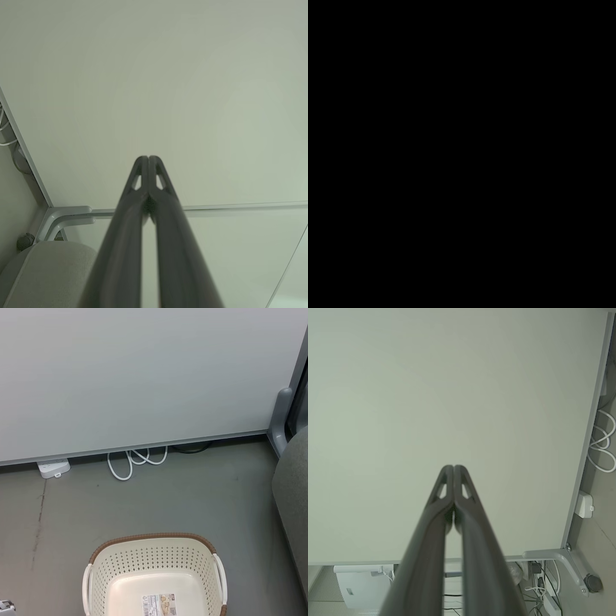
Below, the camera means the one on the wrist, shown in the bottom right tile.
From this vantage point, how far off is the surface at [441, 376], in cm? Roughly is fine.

58 centimeters

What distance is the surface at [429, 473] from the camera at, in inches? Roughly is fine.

28 inches

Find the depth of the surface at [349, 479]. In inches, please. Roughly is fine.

28 inches

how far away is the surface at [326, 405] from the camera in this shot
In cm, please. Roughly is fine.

60 centimeters

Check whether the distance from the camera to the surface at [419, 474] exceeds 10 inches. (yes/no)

yes

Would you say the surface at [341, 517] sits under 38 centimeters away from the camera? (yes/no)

no

